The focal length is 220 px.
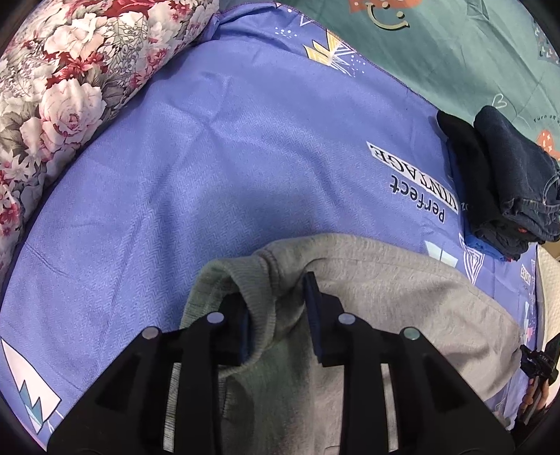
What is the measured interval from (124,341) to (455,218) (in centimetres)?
38.5

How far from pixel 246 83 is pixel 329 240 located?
0.200 m

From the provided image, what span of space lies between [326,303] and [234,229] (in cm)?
9.4

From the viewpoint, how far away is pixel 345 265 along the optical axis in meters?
0.148

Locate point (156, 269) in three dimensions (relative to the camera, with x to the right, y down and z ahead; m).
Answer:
(-0.088, 0.030, 0.136)

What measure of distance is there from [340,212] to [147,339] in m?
0.170

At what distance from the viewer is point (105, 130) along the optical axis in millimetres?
165

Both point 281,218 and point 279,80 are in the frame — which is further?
point 279,80

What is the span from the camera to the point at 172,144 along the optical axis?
17.0 centimetres

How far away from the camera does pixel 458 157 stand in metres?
0.258

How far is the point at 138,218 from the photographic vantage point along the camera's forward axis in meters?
0.144

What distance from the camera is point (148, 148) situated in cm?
16.3

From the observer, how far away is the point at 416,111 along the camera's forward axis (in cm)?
28.7

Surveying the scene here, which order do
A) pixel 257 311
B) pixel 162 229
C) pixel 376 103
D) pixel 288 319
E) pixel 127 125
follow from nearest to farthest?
1. pixel 257 311
2. pixel 288 319
3. pixel 162 229
4. pixel 127 125
5. pixel 376 103

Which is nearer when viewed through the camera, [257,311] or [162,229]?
[257,311]

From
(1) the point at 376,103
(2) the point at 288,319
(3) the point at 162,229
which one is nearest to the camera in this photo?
(2) the point at 288,319

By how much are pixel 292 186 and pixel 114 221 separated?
0.154 m

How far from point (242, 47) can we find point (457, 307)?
42.4 cm

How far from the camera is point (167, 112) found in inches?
7.03

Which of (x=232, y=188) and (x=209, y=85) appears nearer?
(x=232, y=188)

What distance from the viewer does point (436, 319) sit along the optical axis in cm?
15.6

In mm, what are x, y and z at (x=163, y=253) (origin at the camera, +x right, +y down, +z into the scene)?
(-84, 19, 141)

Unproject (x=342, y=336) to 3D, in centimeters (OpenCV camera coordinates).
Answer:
(2.4, 4.1, 7.3)
